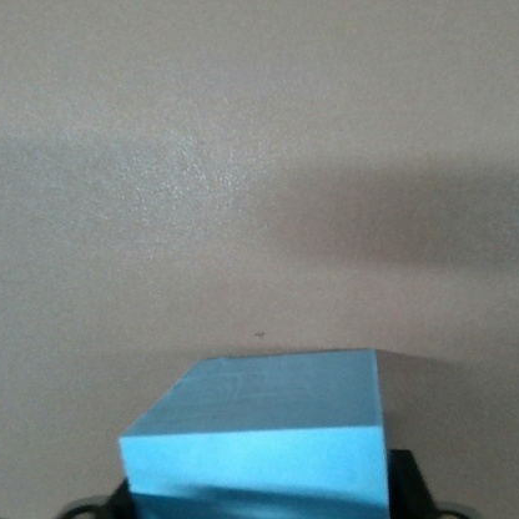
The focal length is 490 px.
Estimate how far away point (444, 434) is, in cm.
15.7
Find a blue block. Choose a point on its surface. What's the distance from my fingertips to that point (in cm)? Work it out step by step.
Where the fingertips would meet: pixel (280, 487), depth ≈ 16.4 cm
Blue block: pixel (255, 464), depth ≈ 11.2 cm
Forward = object depth - fingertip depth = 11.2 - 16.4 = -5.2 cm
Right of the fingertips ≈ -0.3 cm
Down from the fingertips ≈ -2.5 cm
Distance = √(forward² + right² + down²) = √((-5.2)² + (-0.3)² + (-2.5)²) = 5.8 cm
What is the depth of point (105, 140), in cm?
14.8
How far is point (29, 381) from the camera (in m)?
0.17
